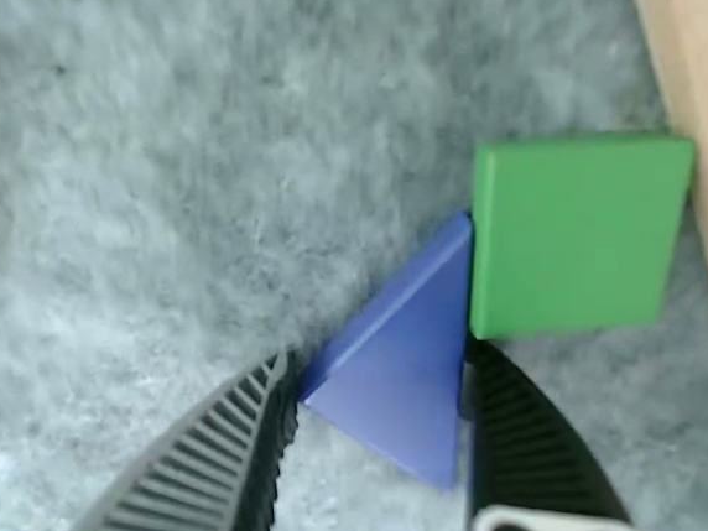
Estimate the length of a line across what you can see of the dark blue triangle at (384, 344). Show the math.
True size ≈ 2.7 cm
Edges: (329, 341), (463, 350)
Size in pixels = √((463 − 329)² + (350 − 341)²) = 134 px
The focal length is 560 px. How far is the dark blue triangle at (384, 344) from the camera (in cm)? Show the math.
Depth = focal length × true size ÷ size in pixels = 560 × 2.7 ÷ 134 = 11.3 cm
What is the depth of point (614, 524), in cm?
7.7
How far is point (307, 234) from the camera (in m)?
0.11
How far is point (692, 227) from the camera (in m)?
0.11
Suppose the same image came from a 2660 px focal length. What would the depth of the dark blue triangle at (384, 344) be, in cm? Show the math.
Depth = focal length × true size ÷ size in pixels = 2660 × 2.7 ÷ 134 = 53.6 cm
